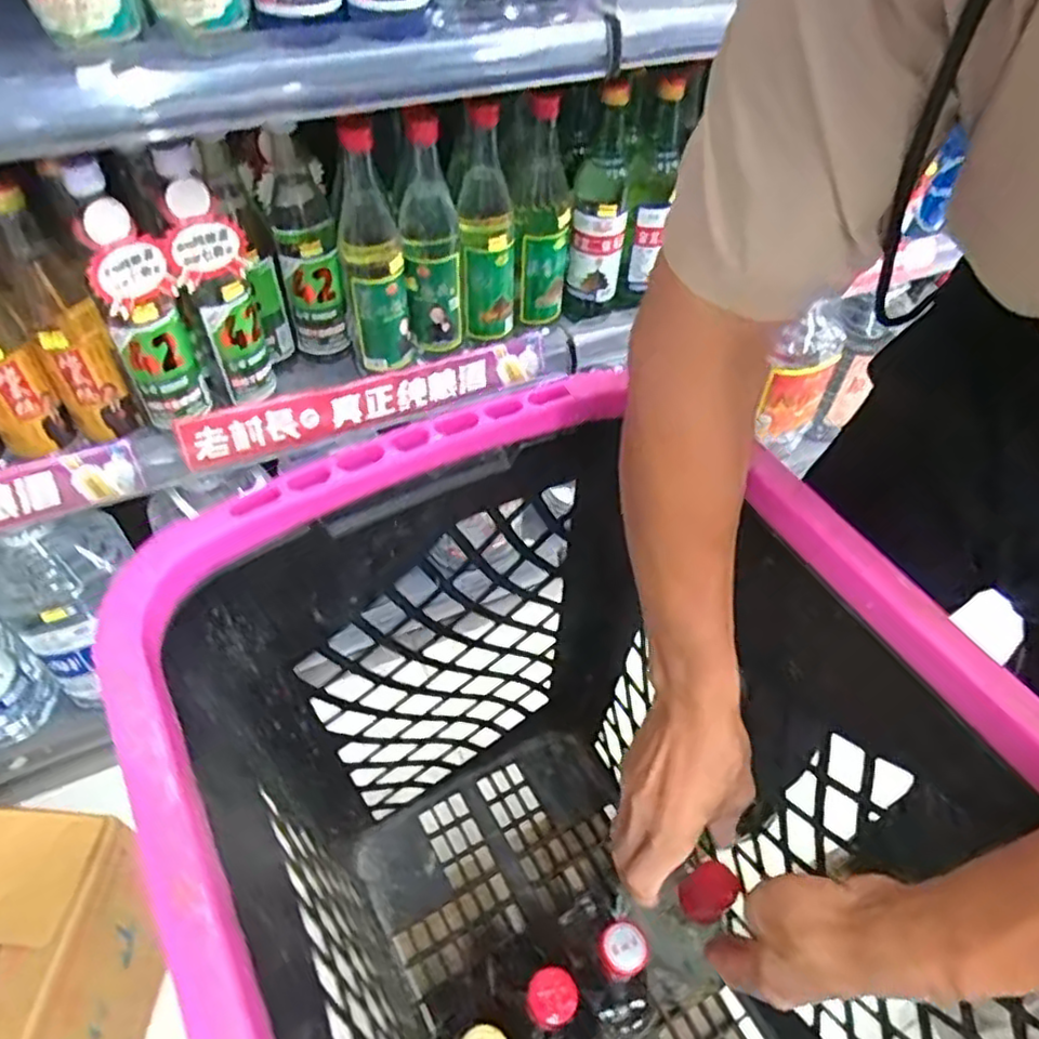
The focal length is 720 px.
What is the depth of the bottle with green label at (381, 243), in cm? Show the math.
Edges: (350, 115), (391, 371)
Actual size ≈ 25.8 cm
Size in the image = √((391 − 350)² + (371 − 115)²) = 259 px
Distance from the camera = focal length × actual size / size in the image = 720 × 25.8 / 259 = 71.7 cm
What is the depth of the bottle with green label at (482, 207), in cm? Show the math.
Edges: (477, 100), (494, 342)
Actual size ≈ 25.2 cm
Size in the image = √((494 − 477)² + (342 − 100)²) = 243 px
Distance from the camera = focal length × actual size / size in the image = 720 × 25.2 / 243 = 74.7 cm
